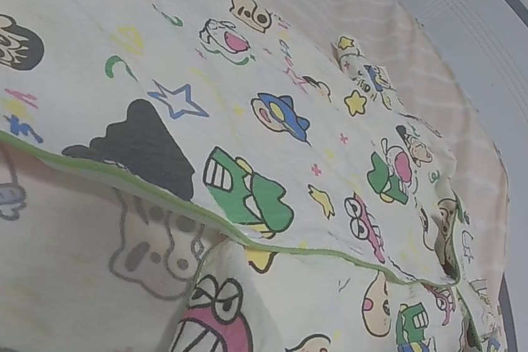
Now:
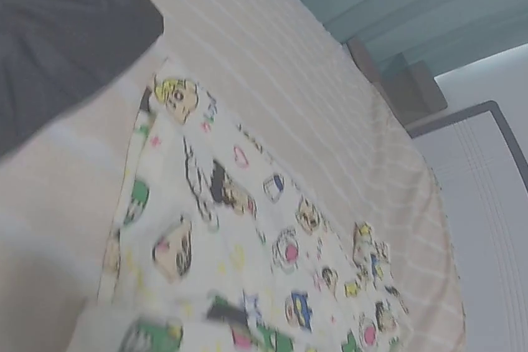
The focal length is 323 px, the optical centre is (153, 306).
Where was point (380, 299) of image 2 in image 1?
[399, 122]
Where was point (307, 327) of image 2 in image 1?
[303, 141]
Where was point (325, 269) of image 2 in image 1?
[305, 77]
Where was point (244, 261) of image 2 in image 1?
[142, 40]
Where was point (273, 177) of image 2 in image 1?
out of view
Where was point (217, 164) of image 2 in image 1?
out of view
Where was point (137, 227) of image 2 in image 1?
out of view
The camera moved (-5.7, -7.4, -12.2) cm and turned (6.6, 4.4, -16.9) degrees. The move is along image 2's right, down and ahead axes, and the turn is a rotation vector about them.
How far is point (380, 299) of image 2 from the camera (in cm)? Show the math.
In image 1: (399, 122)
Lens distortion: too large to triangulate
Estimated depth: about 43.5 cm
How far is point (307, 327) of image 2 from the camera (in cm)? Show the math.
In image 1: (303, 141)
Lens distortion: too large to triangulate
Estimated depth: about 31.2 cm
